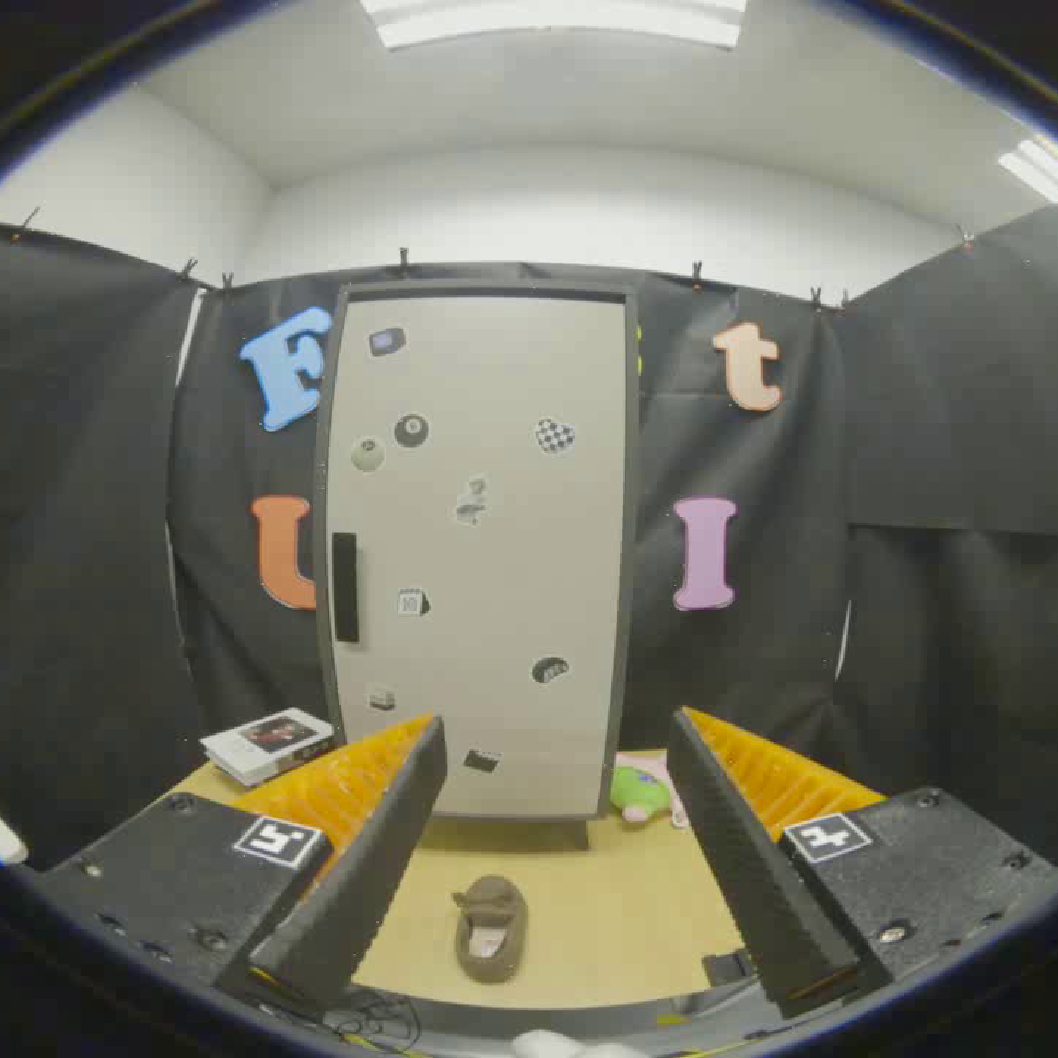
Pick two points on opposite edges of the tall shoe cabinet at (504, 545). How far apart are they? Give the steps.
Real size ≈ 37.3 cm
Edges: (323, 538), (630, 551)
Size in pixels = √((630 - 323)² + (551 - 538)²) = 307 px
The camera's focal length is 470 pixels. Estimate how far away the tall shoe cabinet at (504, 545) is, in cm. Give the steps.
Depth = focal length · real size / size in pixels = 470 · 37.3 / 307 = 57.1 cm
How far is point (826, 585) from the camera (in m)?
1.11
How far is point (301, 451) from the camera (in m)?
1.08
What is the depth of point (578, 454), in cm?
55.6
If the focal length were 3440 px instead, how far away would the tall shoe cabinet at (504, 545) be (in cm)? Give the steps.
Depth = focal length · real size / size in pixels = 3440 · 37.3 / 307 = 418.0 cm
